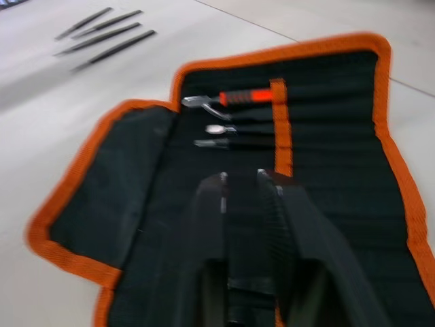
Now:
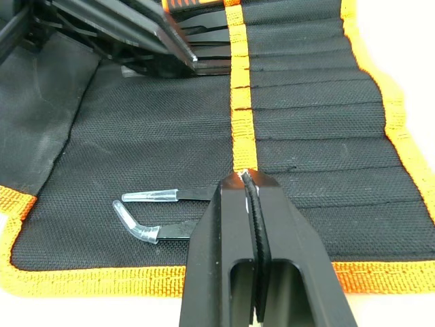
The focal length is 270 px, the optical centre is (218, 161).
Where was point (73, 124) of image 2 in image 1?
[146, 203]
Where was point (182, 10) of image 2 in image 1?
[237, 105]
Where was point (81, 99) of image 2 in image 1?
[152, 179]
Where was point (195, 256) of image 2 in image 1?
on the gripper
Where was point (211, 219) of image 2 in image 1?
on the gripper
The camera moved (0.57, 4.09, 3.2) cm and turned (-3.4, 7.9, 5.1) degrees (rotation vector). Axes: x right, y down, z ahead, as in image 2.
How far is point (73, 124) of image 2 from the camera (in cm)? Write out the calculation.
Same point in image 1: (146, 203)
Lens distortion: small
Corrected for the turn = (146, 203) rotated by (3.4, -7.9, -5.1) degrees = (109, 196)
Shift in y = 196 - 124 = 72 px
Pixels from centre = 196 - 161 = 35 px
Depth = (focal length * move down - pixels from centre * move ahead) / shift = (270 * 4.09 - 35 * 3.2) / 72 = (1104.3 - 112) / 72 = 992.3 / 72 = 13.8 cm
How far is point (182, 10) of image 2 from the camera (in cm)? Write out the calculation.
Same point in image 1: (237, 105)
Lens distortion: small
Corrected for the turn = (237, 105) rotated by (3.4, -7.9, -5.1) degrees = (194, 88)
Shift in y = 88 - 10 = 78 px
Pixels from centre = 88 - 161 = -73 px
Depth = (focal length * move down - pixels from centre * move ahead) / shift = (270 * 4.09 - (-73) * 3.2) / 78 = (1104.3 - (-233.6)) / 78 = 1337.9 / 78 = 17.2 cm
